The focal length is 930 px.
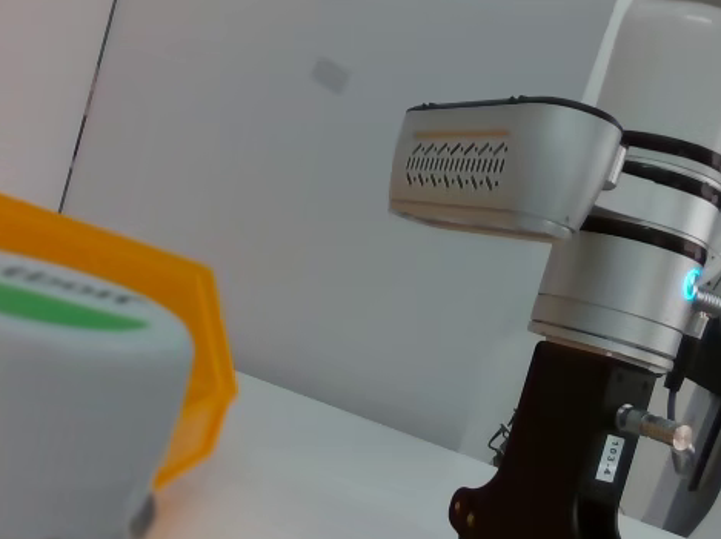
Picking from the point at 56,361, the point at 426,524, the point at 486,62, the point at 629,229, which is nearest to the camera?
the point at 56,361

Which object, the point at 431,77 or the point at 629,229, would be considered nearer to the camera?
the point at 629,229

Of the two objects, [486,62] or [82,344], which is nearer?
[82,344]

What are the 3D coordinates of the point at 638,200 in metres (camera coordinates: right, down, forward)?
(0.108, -0.027, 0.374)

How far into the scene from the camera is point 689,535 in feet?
6.308

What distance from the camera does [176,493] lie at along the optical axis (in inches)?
19.67

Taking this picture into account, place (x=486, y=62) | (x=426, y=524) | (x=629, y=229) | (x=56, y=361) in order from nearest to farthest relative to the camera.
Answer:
(x=56, y=361) → (x=629, y=229) → (x=426, y=524) → (x=486, y=62)

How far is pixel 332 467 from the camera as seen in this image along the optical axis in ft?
2.040

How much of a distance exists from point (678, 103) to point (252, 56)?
18.93 inches

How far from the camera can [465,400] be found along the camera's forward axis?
800 mm

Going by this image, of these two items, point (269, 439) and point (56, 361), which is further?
point (269, 439)

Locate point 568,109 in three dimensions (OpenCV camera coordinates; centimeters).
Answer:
(7.0, -5.4, 32.4)

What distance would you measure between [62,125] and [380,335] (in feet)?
1.053

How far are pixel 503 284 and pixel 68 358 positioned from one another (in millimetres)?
730

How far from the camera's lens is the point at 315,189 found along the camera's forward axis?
796 mm

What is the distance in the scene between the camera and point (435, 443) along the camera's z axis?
0.807 m

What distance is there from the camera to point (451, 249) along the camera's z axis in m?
0.789

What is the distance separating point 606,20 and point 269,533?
492mm

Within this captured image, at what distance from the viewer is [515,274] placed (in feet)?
2.578

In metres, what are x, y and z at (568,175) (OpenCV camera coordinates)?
(0.071, -0.032, 0.327)

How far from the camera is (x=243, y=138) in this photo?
0.799 meters

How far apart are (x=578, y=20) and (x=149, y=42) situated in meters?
0.353

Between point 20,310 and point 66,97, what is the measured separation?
744 millimetres
